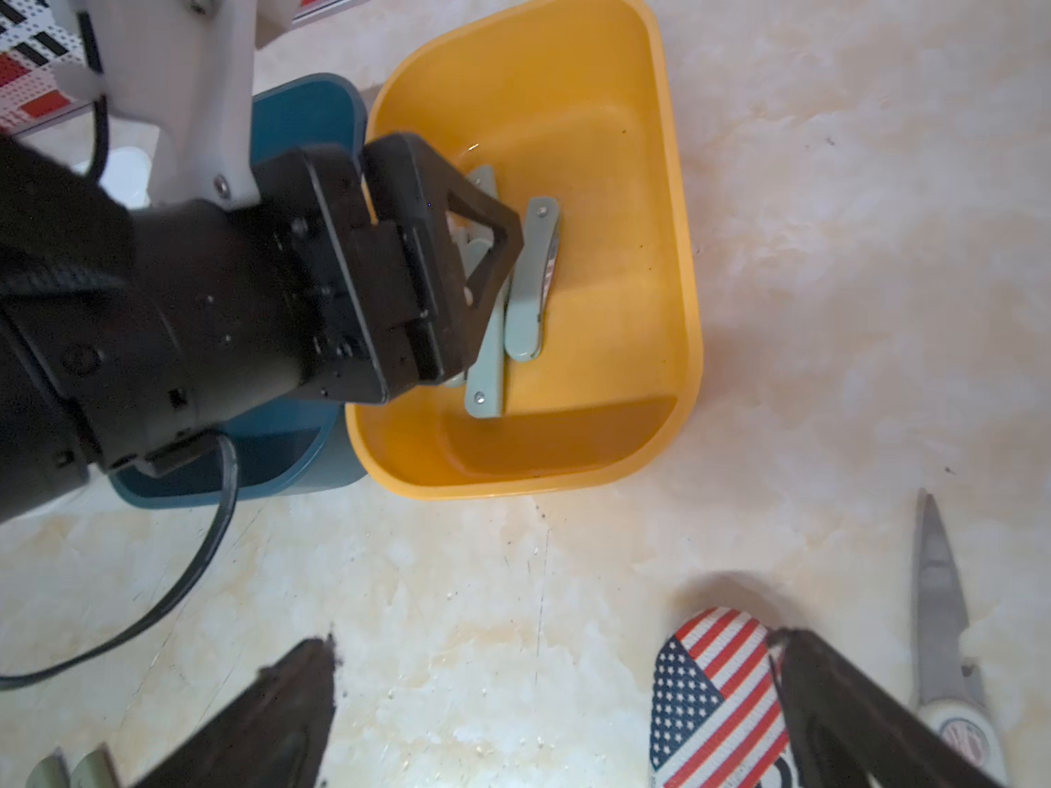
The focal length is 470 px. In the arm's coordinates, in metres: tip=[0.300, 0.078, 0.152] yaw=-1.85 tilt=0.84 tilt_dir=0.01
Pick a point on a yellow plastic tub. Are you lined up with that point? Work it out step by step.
Yellow plastic tub: at (540, 96)
Where the gripper would land if lowered straight down: (637, 622)
Offset right in the picture ≈ -0.042 m
Offset up in the picture ≈ 0.287 m
Picture right, in the arm's axes = (cos(yaw), sin(yaw)) = (cos(-1.85), sin(-1.85)) = (-0.276, -0.961)
Picture up, in the arm's axes = (-sin(yaw), cos(yaw)) = (0.961, -0.276)
Move = offset right × picture right + offset up × picture up = -0.042 × (-0.276, -0.961) + 0.287 × (0.961, -0.276) = (0.287, -0.039) m
Target = tip + move = (0.300, 0.078) + (0.287, -0.039) = (0.587, 0.039) m
Distance to move = √(0.287² + (-0.039)²) = 0.290 m
Lined up (within 0.02 m)? 0.290 ≥ 0.02, so no
